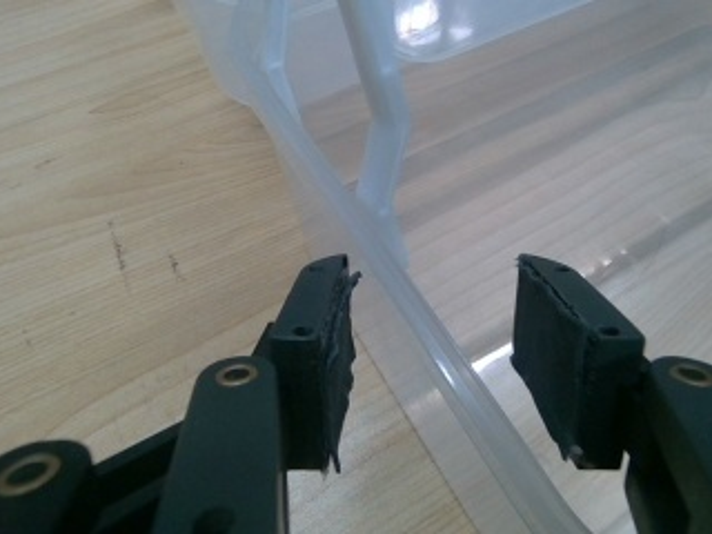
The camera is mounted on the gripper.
Is the spot at x=337, y=161 or is the spot at x=472, y=265 the farther one from the camera?

spot at x=337, y=161

Could you estimate how far the spot at x=477, y=188 is from the camera, in cm? Leave out the unit.

23.2

Depth reading at the spot at x=406, y=497, in cm? Leave out the unit.

16.6

farther from camera: the spot at x=312, y=457 than the spot at x=201, y=239? (Y/N)

N

How far is the spot at x=472, y=265 located from the spot at x=312, y=457, in cm? Leave out the unit.

14.8

